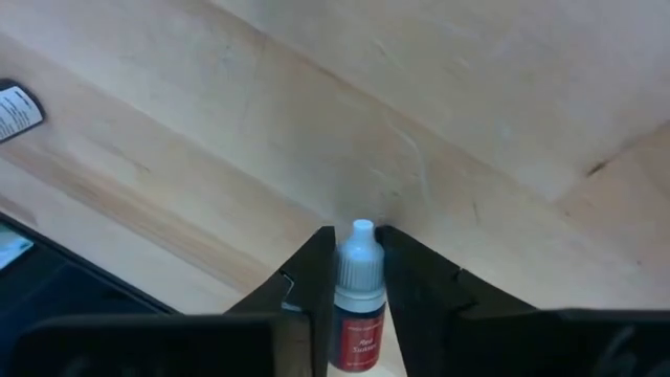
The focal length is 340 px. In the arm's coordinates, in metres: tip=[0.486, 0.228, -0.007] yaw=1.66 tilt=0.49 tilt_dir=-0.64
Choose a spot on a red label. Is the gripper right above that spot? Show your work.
Red label: at (361, 330)
Spot straight below the gripper: (365, 246)
Error right in the image ≈ 0.006 m
Error up in the image ≈ -0.007 m
Image right, in the arm's axes = (cos(yaw), sin(yaw)) = (cos(1.66), sin(1.66)) = (-0.089, 0.996)
Image up, in the arm's axes = (-sin(yaw), cos(yaw)) = (-0.996, -0.089)
Move = error right × image right + error up × image up = 0.006 × (-0.089, 0.996) + (-0.007) × (-0.996, -0.089) = (0.006, 0.007) m
Goal = tip + move = (0.486, 0.228) + (0.006, 0.007) = (0.492, 0.235) m
Distance to move = √(0.006² + 0.007²) = 0.009 m
Lined up (within 0.02 m)? 0.009 < 0.02, so yes
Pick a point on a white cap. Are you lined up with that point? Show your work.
White cap: at (361, 251)
Spot straight below the gripper: (365, 246)
Error right in the image ≈ 0.001 m
Error up in the image ≈ 0.013 m
Image right, in the arm's axes = (cos(yaw), sin(yaw)) = (cos(1.66), sin(1.66)) = (-0.089, 0.996)
Image up, in the arm's axes = (-sin(yaw), cos(yaw)) = (-0.996, -0.089)
Move = error right × image right + error up × image up = 0.001 × (-0.089, 0.996) + 0.013 × (-0.996, -0.089) = (-0.013, 0.000) m
Goal = tip + move = (0.486, 0.228) + (-0.013, 0.000) = (0.473, 0.228) m
Distance to move = √((-0.013)² + 0.000²) = 0.013 m
Lined up (within 0.02 m)? 0.013 < 0.02, so yes
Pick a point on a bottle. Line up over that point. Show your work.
Bottle: at (359, 288)
Spot straight below the gripper: (365, 246)
Error right in the image ≈ 0.003 m
Error up in the image ≈ 0.005 m (measured parallel to the ground, though from here the point appears below the landing spot)
Image right, in the arm's axes = (cos(yaw), sin(yaw)) = (cos(1.66), sin(1.66)) = (-0.089, 0.996)
Image up, in the arm's axes = (-sin(yaw), cos(yaw)) = (-0.996, -0.089)
Move = error right × image right + error up × image up = 0.003 × (-0.089, 0.996) + 0.005 × (-0.996, -0.089) = (-0.005, 0.003) m
Goal = tip + move = (0.486, 0.228) + (-0.005, 0.003) = (0.481, 0.231) m
Distance to move = √((-0.005)² + 0.003²) = 0.006 m
Lined up before moving (within 0.02 m)? 0.006 < 0.02, so yes
